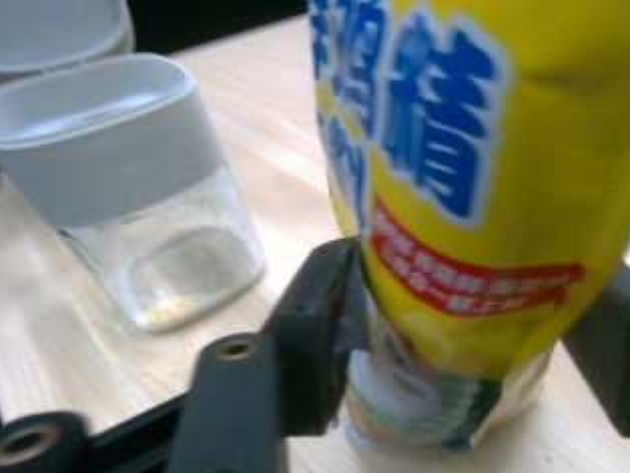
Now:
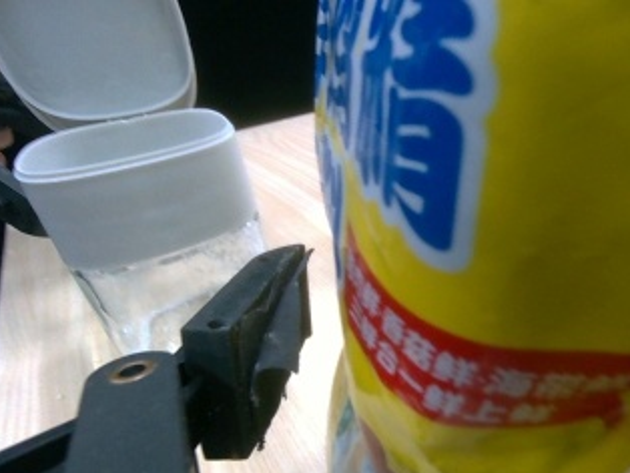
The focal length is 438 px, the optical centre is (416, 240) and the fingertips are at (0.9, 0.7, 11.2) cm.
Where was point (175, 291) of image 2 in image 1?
[148, 239]
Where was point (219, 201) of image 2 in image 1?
[191, 153]
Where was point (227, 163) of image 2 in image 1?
[194, 116]
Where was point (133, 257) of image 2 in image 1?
[117, 212]
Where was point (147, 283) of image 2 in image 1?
[123, 234]
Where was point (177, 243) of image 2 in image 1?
[157, 196]
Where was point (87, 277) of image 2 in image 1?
[74, 235]
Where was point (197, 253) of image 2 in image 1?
[178, 203]
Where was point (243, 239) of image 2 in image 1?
[218, 185]
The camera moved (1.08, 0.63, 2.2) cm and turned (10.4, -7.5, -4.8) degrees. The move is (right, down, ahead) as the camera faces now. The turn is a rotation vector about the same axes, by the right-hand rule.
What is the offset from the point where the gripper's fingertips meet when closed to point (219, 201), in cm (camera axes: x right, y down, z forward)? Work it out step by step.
Same point in image 1: (191, 153)
Lens distortion: small
Corrected for the turn = (191, 153) rotated by (-10.4, 7.5, 4.8) degrees = (267, 221)
Shift in x = 267 - 219 = 48 px
Pixels from centre = 267 - 416 = -149 px
Depth = (focal length * move right - pixels from centre * move ahead) / shift = (438 * 1.08 - (-149) * 2.2) / 48 = (473.04 - (-327.8)) / 48 = 800.84 / 48 = 16.7 cm
Right of the camera = (x - centre x) * depth / focal length = (219 - 416) * 16.7 / 438 = -7.5 cm
Down from the camera = (y - centre y) * depth / focal length = (201 - 240) * 16.7 / 438 = -1.5 cm
Offset = (right, down, depth) - fingertips = (-7.5, -1.5, 16.7) - (0.9, 0.7, 11.2) = (-8.4, -2.2, 5.5) cm
Between the fingers? no
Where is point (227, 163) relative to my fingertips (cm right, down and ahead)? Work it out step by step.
Same point in image 1: (194, 116)
Lens distortion: small
Corrected for the turn = (194, 116) rotated by (-10.4, 7.5, 4.8) degrees = (275, 189)
Shift in x = 275 - 227 = 48 px
Pixels from centre = 275 - 416 = -141 px
Depth = (focal length * move right - pixels from centre * move ahead) / shift = (438 * 1.08 - (-141) * 2.2) / 48 = (473.04 - (-310.2)) / 48 = 783.24 / 48 = 16.3 cm
Right of the camera = (x - centre x) * depth / focal length = (227 - 416) * 16.3 / 438 = -7.0 cm
Down from the camera = (y - centre y) * depth / focal length = (163 - 240) * 16.3 / 438 = -2.9 cm
Offset = (right, down, depth) - fingertips = (-7.0, -2.9, 16.3) - (0.9, 0.7, 11.2) = (-7.9, -3.6, 5.1) cm
Between the fingers? no
